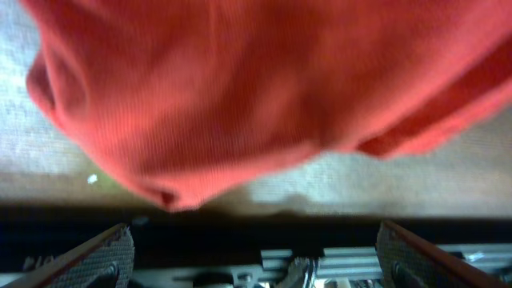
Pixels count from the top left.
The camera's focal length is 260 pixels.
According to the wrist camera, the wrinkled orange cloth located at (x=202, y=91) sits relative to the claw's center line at 5.4 cm up.
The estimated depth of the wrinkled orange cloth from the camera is 7.1 cm.
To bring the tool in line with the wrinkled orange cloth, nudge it left.
